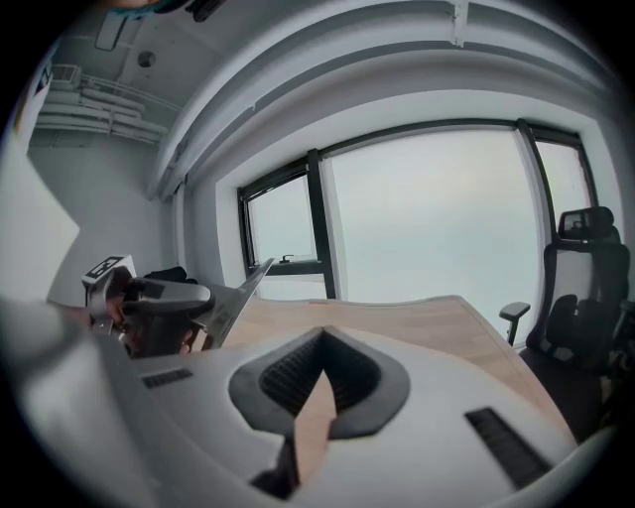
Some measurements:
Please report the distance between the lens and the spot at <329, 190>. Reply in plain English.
Relative to the camera, the spot at <329, 190> sits at a depth of 110.7 cm.
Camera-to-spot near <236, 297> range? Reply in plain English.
From where the picture was taken, the spot near <236, 297> is about 14.5 cm away.
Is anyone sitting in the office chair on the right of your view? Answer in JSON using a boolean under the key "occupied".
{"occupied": false}
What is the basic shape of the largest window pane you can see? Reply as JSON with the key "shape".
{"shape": "rectangle"}
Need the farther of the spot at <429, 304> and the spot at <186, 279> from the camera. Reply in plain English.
Out of the spot at <429, 304> and the spot at <186, 279>, the one further from the camera is the spot at <186, 279>.
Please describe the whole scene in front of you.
Through a wide fisheye view, you see a wooden tabletop in a grey-white room, with dark-framed windows behind it and pipes running near the ceiling. A black office chair with a headrest stands empty on the right, and a grey and black mechanical device is on the left. A pale housing with a dark, ribbed opening fills the foreground.
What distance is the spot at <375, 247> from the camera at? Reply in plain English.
The range from the camera to the spot at <375, 247> is 100.1 cm.
